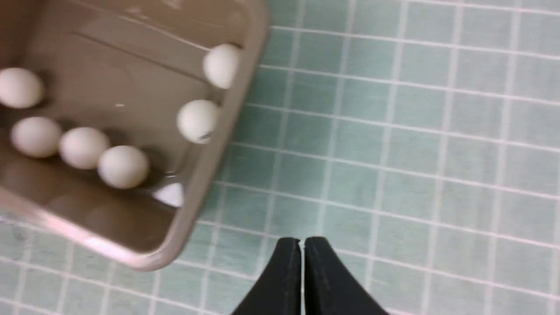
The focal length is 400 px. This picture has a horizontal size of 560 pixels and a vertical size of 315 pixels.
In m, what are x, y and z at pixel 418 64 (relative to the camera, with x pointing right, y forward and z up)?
(0.118, 0.362, 0.092)

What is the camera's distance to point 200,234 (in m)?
0.38

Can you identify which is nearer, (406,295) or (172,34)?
(406,295)

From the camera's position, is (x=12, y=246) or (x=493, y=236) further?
(x=12, y=246)

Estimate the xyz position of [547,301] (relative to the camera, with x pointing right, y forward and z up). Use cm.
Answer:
(20.8, 31.9, -11.0)

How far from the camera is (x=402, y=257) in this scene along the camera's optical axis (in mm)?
343

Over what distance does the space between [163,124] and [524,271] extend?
0.35m

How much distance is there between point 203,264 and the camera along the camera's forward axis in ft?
1.22

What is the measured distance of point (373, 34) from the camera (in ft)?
1.22

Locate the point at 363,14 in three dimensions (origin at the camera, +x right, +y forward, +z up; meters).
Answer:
(0.071, 0.376, 0.142)

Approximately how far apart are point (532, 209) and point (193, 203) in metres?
0.27

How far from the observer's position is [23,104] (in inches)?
15.42

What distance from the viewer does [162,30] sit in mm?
407

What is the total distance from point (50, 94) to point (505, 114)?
0.45 meters

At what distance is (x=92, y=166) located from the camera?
36.8 centimetres

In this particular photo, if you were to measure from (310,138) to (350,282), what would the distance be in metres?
0.29

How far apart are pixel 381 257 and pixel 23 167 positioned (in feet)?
1.08

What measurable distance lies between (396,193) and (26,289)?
378 millimetres

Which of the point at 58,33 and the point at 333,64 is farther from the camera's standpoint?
the point at 58,33

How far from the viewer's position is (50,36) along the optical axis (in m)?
0.43

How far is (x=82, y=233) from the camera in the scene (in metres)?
0.28
